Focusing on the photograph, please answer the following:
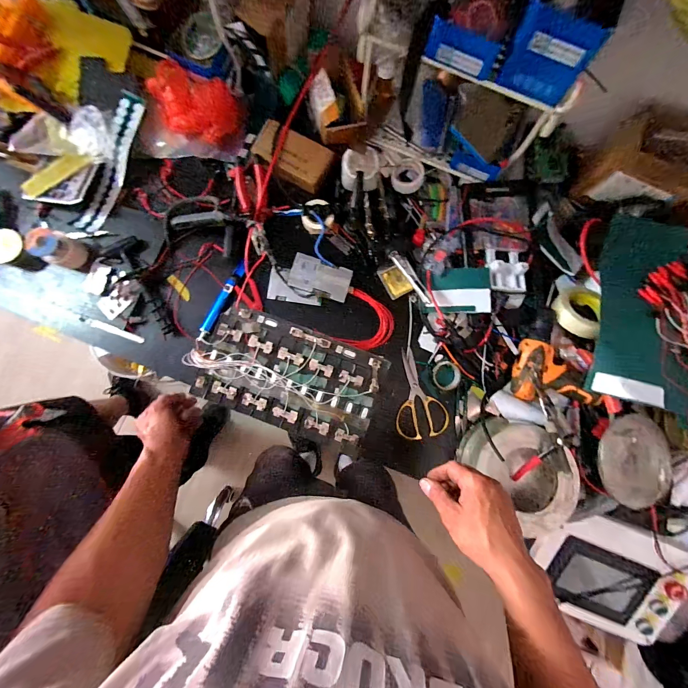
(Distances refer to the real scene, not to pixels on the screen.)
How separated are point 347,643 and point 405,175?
2.437 ft

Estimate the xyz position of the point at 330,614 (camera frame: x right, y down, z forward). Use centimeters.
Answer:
(-1.0, 21.0, 24.9)

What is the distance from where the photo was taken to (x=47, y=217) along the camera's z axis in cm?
64.5

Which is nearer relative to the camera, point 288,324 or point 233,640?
point 233,640

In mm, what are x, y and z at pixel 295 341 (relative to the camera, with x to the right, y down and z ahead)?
(-84, -5, 560)

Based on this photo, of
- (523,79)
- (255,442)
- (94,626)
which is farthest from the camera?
(255,442)

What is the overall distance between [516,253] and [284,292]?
49.6 centimetres

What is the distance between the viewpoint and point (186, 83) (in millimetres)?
610

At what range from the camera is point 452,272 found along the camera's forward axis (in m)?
0.664

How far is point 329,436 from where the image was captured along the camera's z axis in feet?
1.801

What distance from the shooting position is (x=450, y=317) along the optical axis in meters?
0.668

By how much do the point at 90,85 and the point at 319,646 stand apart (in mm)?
957

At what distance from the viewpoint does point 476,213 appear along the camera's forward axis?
2.215 feet

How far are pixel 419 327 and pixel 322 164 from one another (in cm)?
39.6

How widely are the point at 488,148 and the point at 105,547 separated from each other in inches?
34.89

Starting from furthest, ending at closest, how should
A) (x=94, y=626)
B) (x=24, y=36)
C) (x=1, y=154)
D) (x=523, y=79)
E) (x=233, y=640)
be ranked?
(x=1, y=154) → (x=24, y=36) → (x=523, y=79) → (x=94, y=626) → (x=233, y=640)

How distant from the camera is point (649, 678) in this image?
0.806 meters

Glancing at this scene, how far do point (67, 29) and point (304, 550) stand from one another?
1.015 m

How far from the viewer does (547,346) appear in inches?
24.30

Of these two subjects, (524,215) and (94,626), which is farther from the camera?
(524,215)

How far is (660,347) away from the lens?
1.959 ft

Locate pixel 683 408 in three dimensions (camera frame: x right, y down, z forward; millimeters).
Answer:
(615, 116, 580)

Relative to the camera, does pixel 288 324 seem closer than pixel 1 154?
Yes
